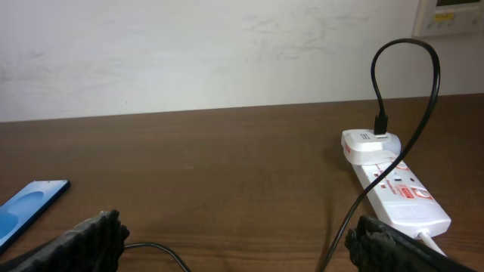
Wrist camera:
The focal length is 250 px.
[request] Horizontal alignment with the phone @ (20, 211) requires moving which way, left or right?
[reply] left
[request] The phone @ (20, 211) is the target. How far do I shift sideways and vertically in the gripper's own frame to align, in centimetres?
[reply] 31.8 to the left, 17.5 down
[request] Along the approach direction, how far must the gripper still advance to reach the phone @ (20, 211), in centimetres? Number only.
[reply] 20.0
